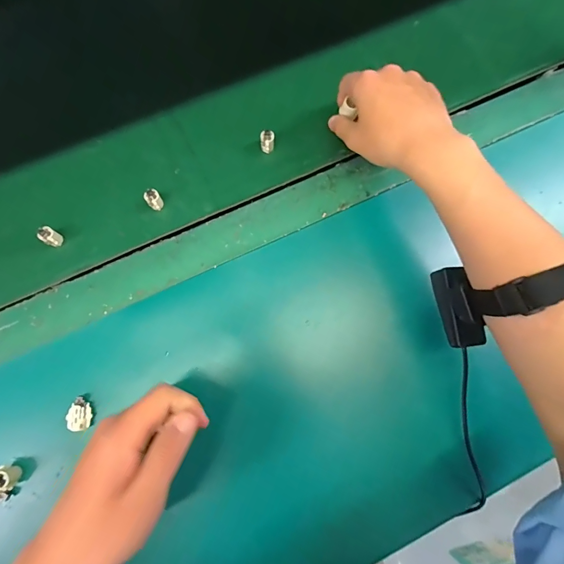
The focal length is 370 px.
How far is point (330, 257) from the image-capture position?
39.2 centimetres

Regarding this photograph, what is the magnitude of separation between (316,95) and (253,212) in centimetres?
15.5

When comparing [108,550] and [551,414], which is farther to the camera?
[551,414]

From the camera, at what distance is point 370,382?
1.235 ft

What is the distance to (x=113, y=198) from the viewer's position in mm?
378

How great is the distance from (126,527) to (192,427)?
6.7 cm

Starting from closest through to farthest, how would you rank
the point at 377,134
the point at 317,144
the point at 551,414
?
1. the point at 551,414
2. the point at 377,134
3. the point at 317,144

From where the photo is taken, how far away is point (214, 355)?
0.368 meters

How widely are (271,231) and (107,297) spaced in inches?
6.97

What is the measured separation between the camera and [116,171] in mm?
376

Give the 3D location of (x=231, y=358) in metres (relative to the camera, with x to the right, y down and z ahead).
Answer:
(-0.051, 0.077, 0.373)

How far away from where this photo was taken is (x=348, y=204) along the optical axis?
1.294 feet

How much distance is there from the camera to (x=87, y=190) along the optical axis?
0.374 metres

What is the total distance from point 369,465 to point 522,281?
21.4 cm

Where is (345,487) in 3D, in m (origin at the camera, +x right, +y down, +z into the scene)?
(0.059, 0.191, 0.350)

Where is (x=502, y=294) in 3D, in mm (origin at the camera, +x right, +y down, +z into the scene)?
(158, 9, 268)

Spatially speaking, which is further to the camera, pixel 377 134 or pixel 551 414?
pixel 377 134

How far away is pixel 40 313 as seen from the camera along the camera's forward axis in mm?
355

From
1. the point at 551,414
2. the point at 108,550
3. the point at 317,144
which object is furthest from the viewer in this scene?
the point at 317,144

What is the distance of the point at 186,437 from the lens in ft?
0.819

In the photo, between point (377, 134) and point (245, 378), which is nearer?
point (377, 134)

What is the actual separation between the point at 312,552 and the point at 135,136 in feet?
1.438

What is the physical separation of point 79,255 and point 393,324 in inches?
13.18
